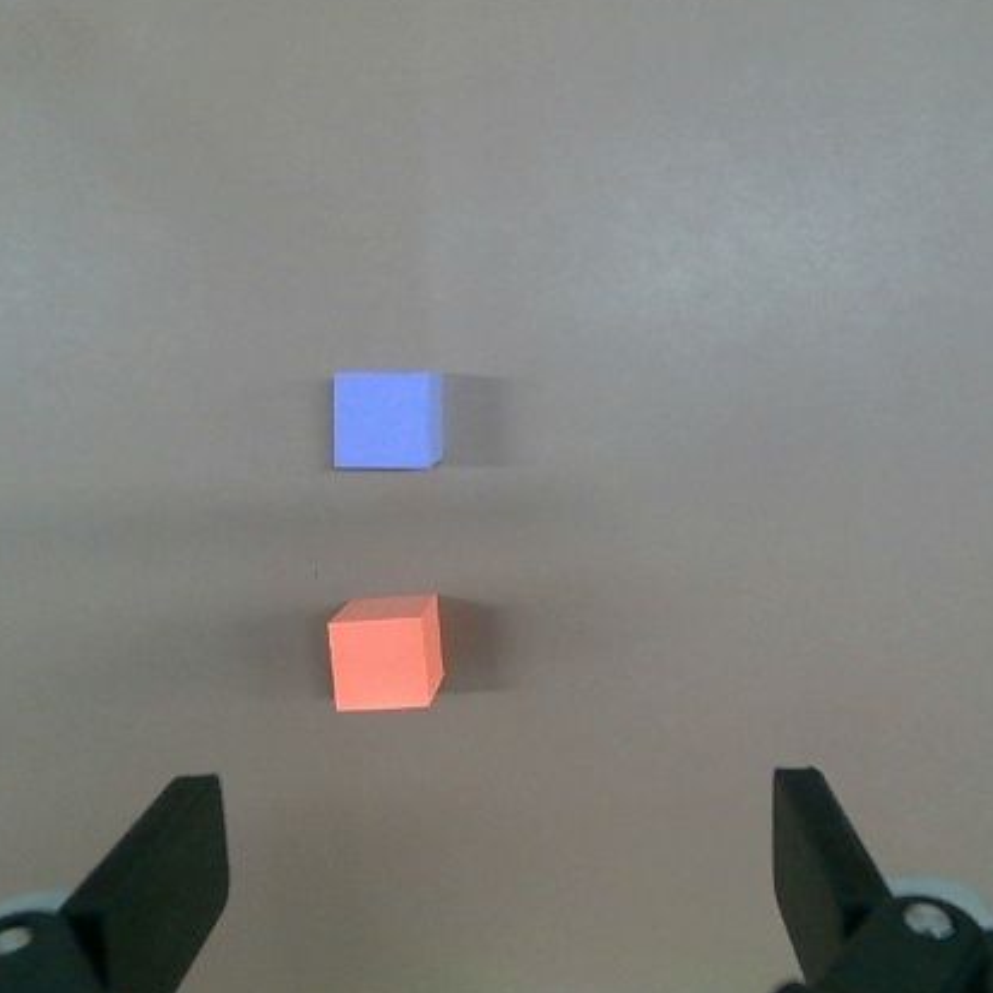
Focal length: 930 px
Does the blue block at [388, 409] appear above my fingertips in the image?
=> Yes
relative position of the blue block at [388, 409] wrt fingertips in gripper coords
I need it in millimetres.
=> Left 94 mm, up 35 mm and forward 433 mm
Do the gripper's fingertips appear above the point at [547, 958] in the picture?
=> Yes
